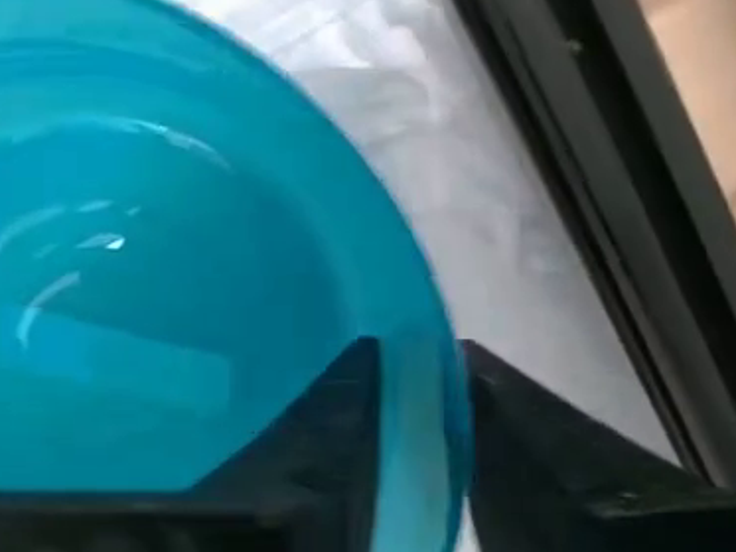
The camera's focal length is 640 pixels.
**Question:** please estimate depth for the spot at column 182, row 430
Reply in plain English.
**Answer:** The range from the camera to the spot at column 182, row 430 is 13.5 centimetres.

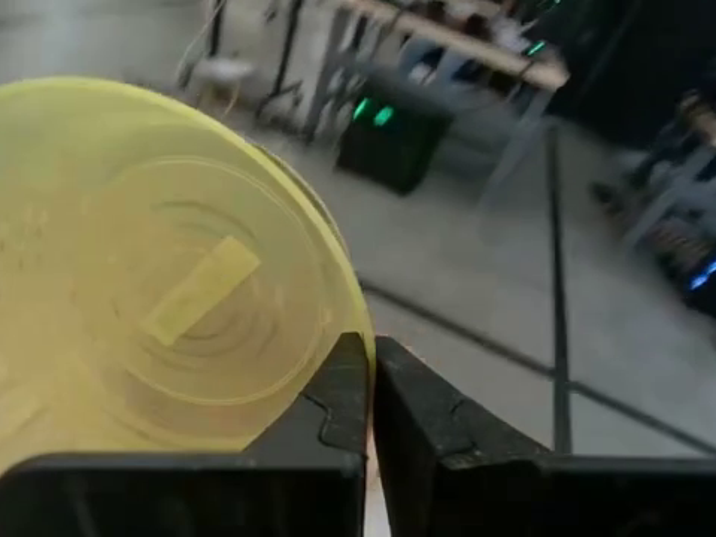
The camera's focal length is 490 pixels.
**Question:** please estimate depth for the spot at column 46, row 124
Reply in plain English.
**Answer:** The range from the camera to the spot at column 46, row 124 is 11.1 centimetres.

